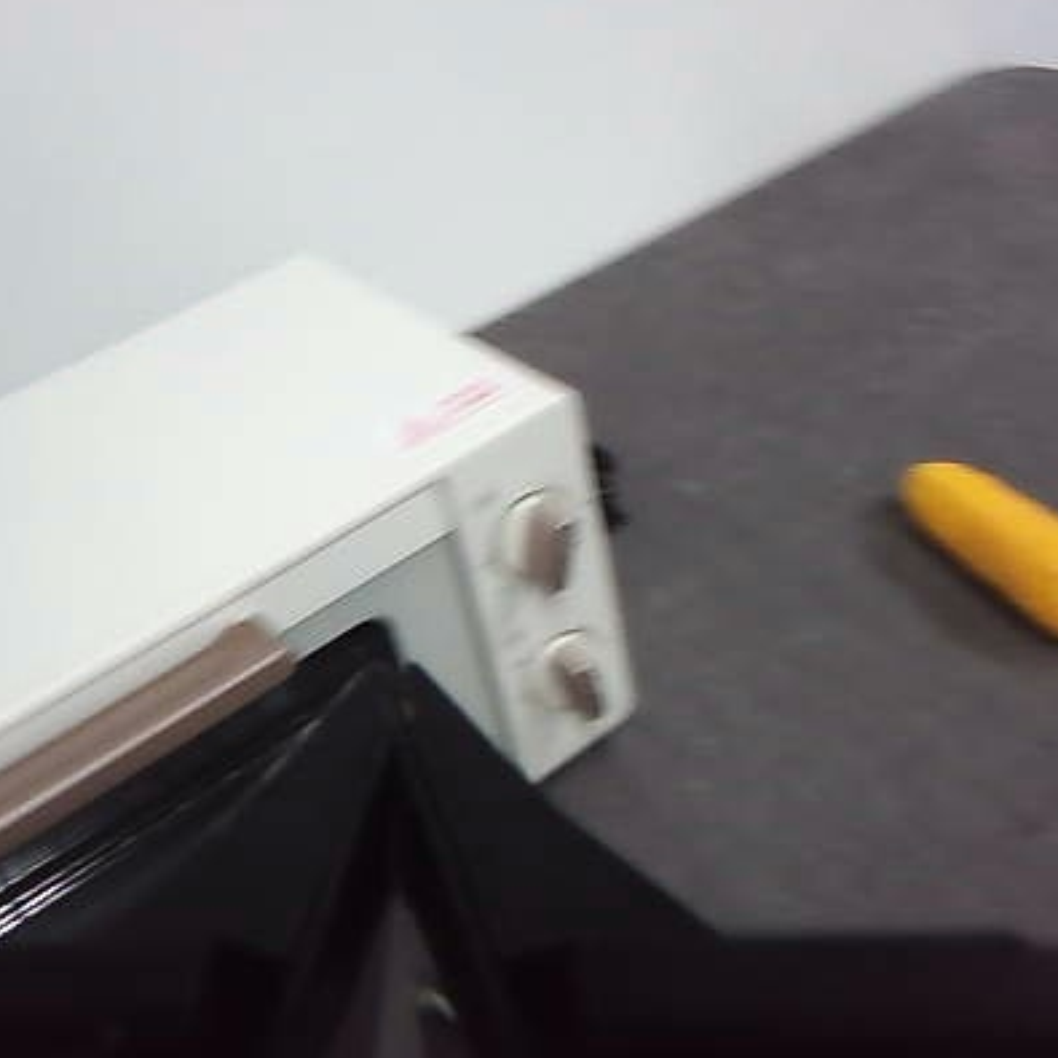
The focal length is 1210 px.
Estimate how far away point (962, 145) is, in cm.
97.6
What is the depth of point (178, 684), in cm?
39.4
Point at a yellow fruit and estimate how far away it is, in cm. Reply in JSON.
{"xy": [1048, 563], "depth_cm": 54.7}
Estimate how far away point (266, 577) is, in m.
0.41
